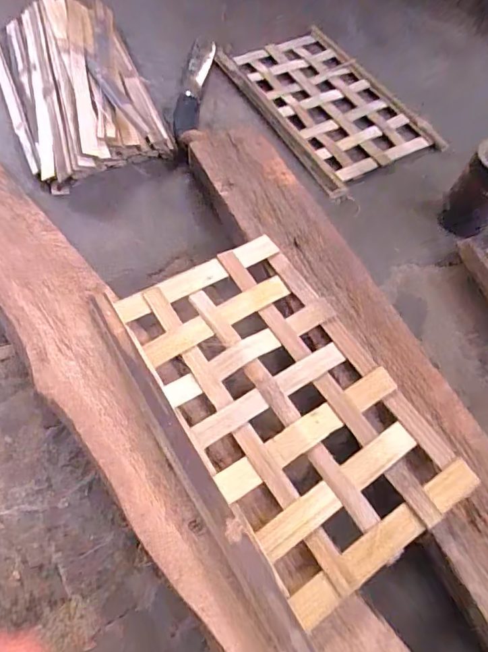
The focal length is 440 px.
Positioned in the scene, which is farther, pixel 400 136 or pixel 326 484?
pixel 400 136

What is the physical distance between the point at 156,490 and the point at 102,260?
0.310m

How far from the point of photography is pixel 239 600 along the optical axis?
36.4 centimetres

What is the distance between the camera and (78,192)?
0.619m

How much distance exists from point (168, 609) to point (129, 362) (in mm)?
236

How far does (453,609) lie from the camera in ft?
1.256

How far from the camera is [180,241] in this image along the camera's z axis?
0.592m

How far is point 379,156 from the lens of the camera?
0.685m

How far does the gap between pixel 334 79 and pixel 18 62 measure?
55.2 cm

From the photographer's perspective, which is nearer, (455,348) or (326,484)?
(326,484)

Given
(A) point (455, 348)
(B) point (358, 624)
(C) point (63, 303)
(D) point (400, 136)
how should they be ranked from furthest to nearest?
(D) point (400, 136)
(A) point (455, 348)
(C) point (63, 303)
(B) point (358, 624)

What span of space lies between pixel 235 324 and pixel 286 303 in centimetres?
6.6

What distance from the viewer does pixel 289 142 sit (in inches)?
26.35

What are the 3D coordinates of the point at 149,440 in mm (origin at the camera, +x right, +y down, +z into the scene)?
(-91, 111, 424)

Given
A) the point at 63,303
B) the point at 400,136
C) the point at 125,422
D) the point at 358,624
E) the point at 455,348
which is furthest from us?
the point at 400,136

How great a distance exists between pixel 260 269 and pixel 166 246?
0.485 ft

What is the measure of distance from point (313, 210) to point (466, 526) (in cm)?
39.5

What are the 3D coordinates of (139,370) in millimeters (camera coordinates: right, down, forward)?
(-108, 46, 449)

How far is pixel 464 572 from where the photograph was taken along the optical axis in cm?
38.4

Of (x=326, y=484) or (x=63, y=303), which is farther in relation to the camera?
(x=63, y=303)

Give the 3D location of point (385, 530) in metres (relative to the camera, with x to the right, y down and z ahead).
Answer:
(0.125, 0.181, 0.386)

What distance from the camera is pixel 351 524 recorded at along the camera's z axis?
15.33 inches

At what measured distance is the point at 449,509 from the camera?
0.404 metres
